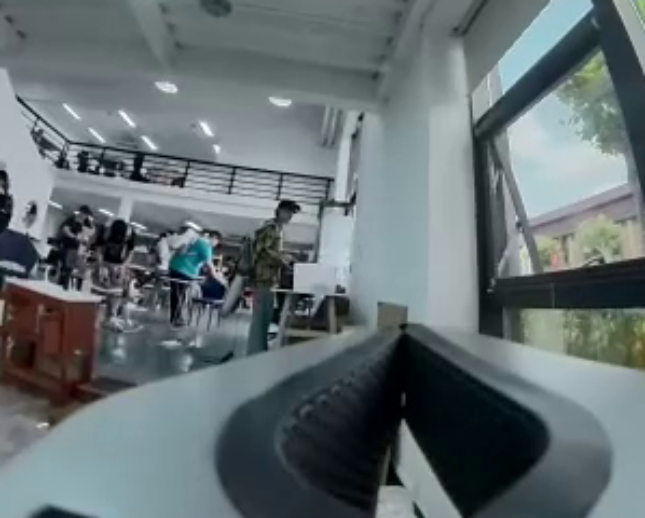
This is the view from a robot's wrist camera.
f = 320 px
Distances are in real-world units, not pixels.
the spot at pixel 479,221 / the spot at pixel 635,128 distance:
2.8 ft.
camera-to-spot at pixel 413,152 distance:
5.5 ft.
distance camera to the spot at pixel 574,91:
2.7 ft.
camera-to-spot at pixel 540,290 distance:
3.3 ft.
